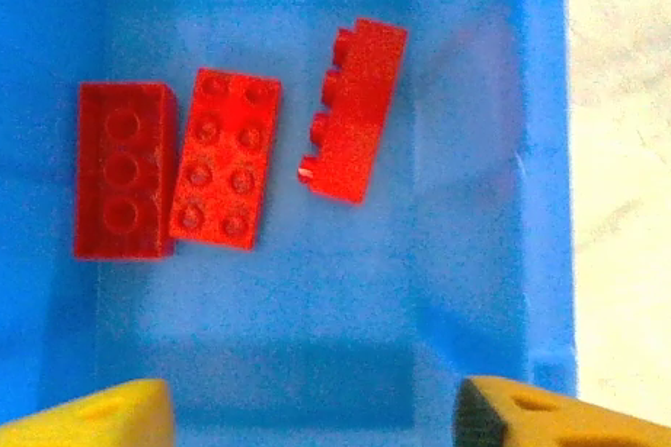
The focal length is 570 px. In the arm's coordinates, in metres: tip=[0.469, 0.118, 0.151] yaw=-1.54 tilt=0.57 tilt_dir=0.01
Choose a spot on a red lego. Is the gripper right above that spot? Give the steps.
Red lego: pixel (368, 53)
Where the gripper would land: (308, 319)
Gap right in the image ≈ 0.022 m
Gap up in the image ≈ 0.099 m
Image right, in the arm's axes = (cos(yaw), sin(yaw)) = (cos(-1.54), sin(-1.54)) = (0.031, -1.000)
Image up, in the arm's axes = (-sin(yaw), cos(yaw)) = (1.000, 0.031)
Move = gap right * image right + gap up * image up = 0.022 * (0.031, -1.000) + 0.099 * (1.000, 0.031) = (0.100, -0.019) m
Target = tip + move = (0.469, 0.118) + (0.100, -0.019) = (0.569, 0.099) m
Length of the move = sqrt(0.100^2 + (-0.019)^2) = 0.102 m
Lined up (within 0.02 m)? 0.102 >= 0.02, so no
